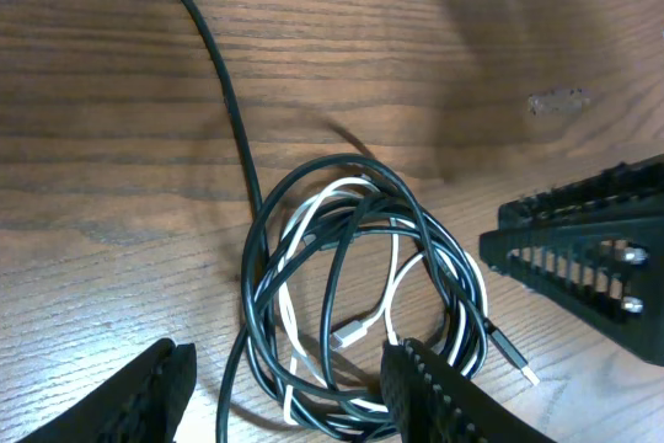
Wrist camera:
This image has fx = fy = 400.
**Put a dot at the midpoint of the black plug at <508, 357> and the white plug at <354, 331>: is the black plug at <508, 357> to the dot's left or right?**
Right.

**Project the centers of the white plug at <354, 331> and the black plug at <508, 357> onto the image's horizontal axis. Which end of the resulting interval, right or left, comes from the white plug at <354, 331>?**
Left.

